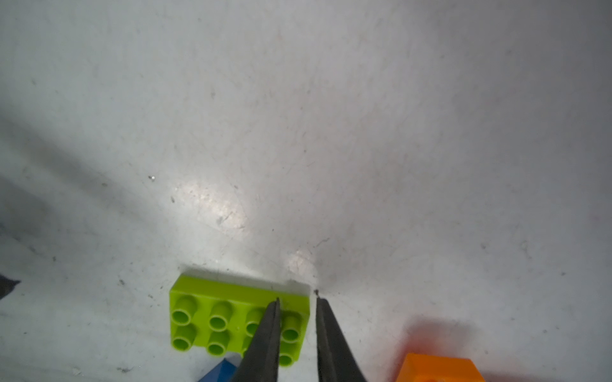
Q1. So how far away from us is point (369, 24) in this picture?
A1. Looks like 7 cm.

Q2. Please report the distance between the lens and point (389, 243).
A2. About 9 cm from the camera.

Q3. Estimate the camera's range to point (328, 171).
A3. Its depth is about 8 cm.

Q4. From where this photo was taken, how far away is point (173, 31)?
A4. The camera is 7 cm from point (173, 31).

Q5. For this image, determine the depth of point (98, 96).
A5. Estimated at 8 cm.

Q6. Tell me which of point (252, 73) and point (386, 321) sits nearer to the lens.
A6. Looks like point (252, 73).

